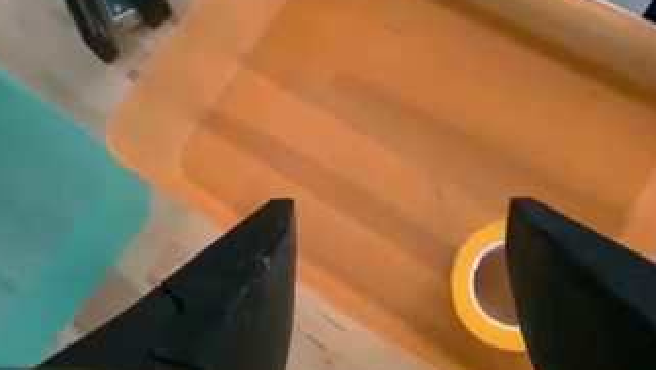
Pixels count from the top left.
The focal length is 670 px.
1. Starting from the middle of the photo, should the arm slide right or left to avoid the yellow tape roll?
left
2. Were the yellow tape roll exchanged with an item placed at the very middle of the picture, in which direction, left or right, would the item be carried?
right
